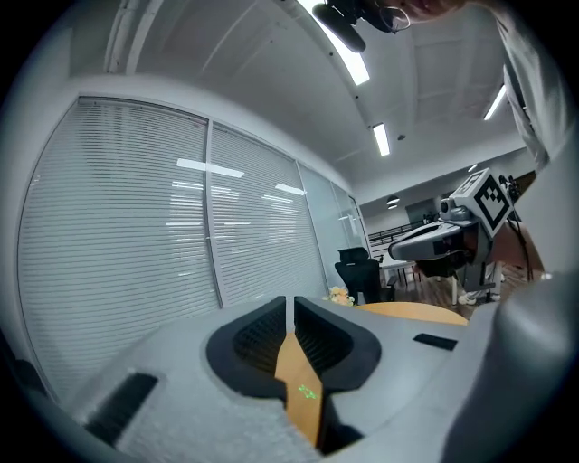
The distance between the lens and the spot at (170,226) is 540mm.
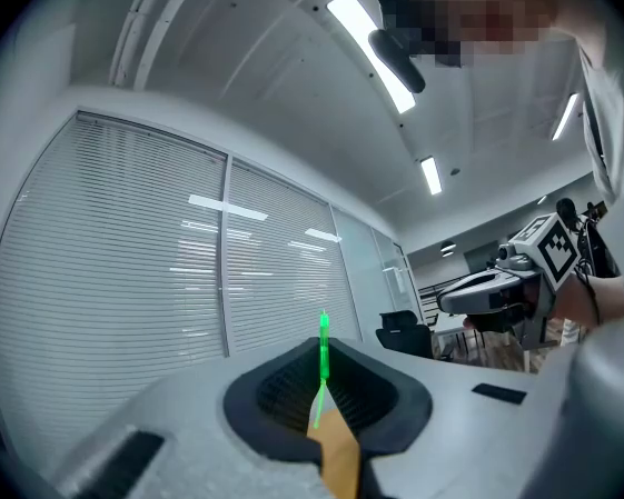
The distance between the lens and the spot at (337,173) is 2265mm.
